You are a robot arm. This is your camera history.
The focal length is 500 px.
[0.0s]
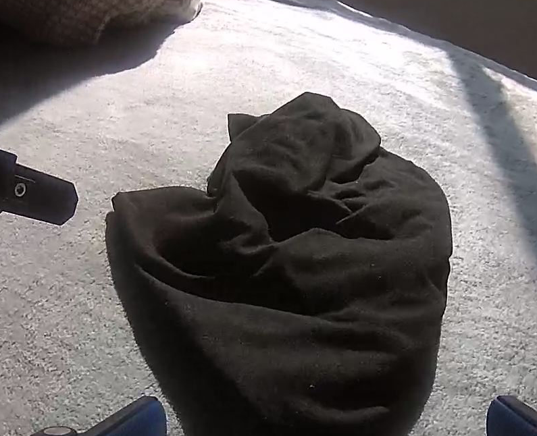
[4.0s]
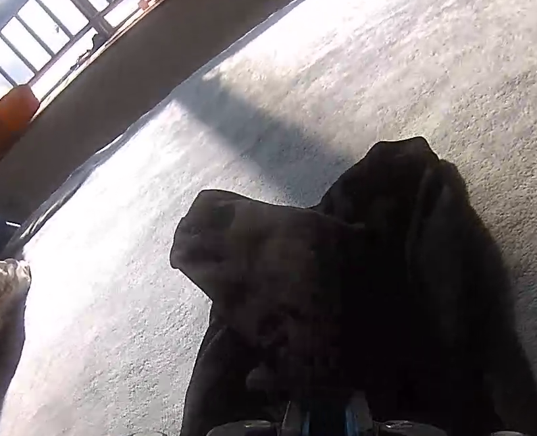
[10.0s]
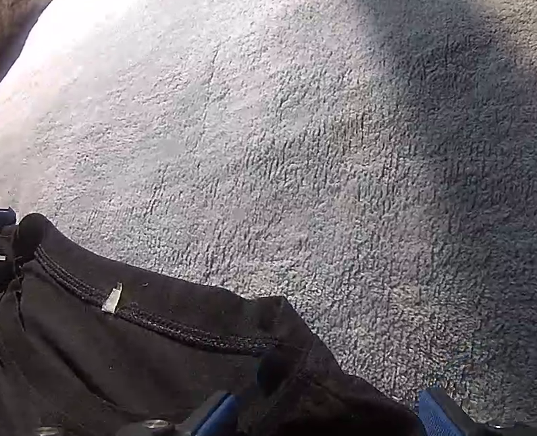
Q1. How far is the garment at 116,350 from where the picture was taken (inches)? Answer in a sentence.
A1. It's 7.6in away.

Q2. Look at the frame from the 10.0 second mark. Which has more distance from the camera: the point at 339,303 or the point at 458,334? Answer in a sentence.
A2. The point at 339,303 is farther.

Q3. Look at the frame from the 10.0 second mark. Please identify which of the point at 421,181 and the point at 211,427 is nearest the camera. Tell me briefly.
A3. Going with the point at 211,427.

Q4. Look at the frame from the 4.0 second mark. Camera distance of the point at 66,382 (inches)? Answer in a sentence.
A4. The camera is 18.3in from the point at 66,382.

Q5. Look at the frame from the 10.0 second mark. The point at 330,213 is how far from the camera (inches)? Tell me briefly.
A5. 8.0in, roughly.

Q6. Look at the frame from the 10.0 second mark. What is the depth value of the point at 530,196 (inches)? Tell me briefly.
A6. Close to 6.6in.

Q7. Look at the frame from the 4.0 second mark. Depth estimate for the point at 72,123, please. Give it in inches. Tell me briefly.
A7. Somewhere near 65.8in.

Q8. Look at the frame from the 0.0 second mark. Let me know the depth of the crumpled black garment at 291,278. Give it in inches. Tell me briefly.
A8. About 9.5in.

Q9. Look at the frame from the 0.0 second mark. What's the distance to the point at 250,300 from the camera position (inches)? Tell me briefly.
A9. About 9.5in.

